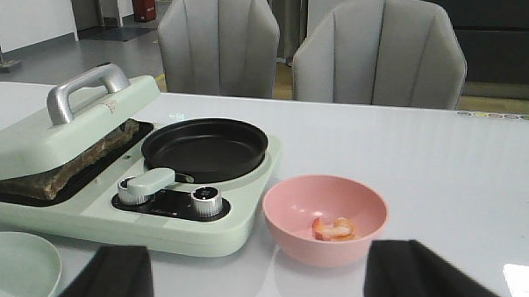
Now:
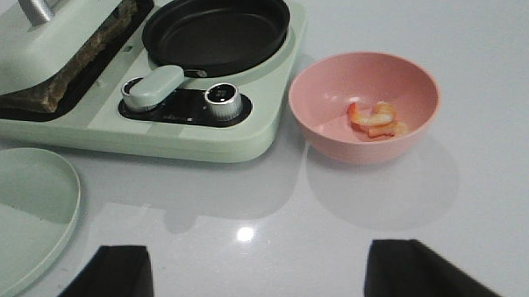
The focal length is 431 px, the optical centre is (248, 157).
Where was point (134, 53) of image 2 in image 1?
[132, 160]
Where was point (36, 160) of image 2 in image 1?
[22, 244]
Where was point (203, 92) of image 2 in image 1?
[188, 193]
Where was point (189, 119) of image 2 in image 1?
[175, 213]
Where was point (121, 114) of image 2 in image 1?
[113, 206]
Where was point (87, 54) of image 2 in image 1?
[91, 156]
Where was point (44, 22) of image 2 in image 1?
[64, 123]
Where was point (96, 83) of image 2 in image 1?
[95, 181]
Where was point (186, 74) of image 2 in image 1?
[176, 178]
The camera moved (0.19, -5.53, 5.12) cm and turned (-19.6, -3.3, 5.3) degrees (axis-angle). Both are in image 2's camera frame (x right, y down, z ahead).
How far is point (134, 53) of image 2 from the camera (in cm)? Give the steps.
Match in image 1: (132, 160)
Lens distortion: small
With the camera's turn undone = (132, 160) rotated by (19.6, 3.3, -5.3) degrees = (147, 19)
Disparity in y = 19 - 53 = -34 px
Pixels from centre = 19 - 157 = -138 px
Depth = (focal length * move down - pixels from centre * move ahead) / disparity = (431 * (-5.53) - (-138) * 5.12) / (-34) = (-2383.43 - (-706.56)) / (-34) = -1676.87 / (-34) = 49.3 cm
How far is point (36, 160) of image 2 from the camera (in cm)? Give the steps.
Match in image 1: (22, 244)
Lens distortion: small
With the camera's turn undone = (22, 244) rotated by (19.6, 3.3, -5.3) degrees = (58, 113)
Disparity in y = 113 - 160 = -47 px
Pixels from centre = 113 - 157 = -44 px
Depth = (focal length * move down - pixels from centre * move ahead) / disparity = (431 * (-5.53) - (-44) * 5.12) / (-47) = (-2383.43 - (-225.28)) / (-47) = -2158.15 / (-47) = 45.9 cm
